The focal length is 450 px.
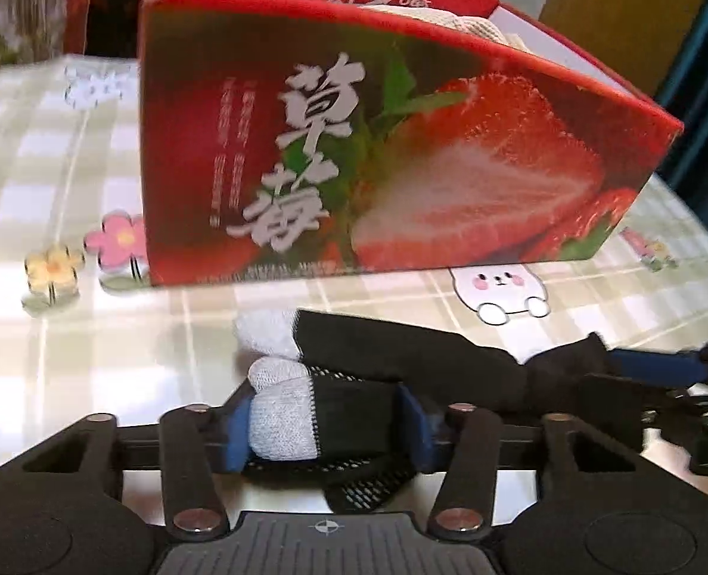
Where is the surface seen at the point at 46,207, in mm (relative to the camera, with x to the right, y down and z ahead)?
(-167, -44, 198)

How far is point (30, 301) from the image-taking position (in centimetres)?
16.2

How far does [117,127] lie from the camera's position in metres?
0.261

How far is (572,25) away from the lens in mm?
612

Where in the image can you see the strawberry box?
(396, 149)

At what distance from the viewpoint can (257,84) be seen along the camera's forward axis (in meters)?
0.131

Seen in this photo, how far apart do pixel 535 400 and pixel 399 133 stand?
0.124 m

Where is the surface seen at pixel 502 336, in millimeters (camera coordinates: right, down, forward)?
(81, 27, 232)

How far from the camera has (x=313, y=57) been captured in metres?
0.130

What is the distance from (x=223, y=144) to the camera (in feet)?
0.474

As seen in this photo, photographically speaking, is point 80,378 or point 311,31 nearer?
point 311,31

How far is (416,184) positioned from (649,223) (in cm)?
36.2

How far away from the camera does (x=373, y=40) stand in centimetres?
13.1

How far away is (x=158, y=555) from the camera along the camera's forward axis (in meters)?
0.050

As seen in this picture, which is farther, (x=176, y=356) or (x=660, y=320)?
(x=660, y=320)

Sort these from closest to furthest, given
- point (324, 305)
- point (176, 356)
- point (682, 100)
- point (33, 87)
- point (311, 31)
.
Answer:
point (311, 31), point (176, 356), point (324, 305), point (33, 87), point (682, 100)

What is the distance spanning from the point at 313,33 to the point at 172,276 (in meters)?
0.119

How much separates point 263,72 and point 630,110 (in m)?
0.193
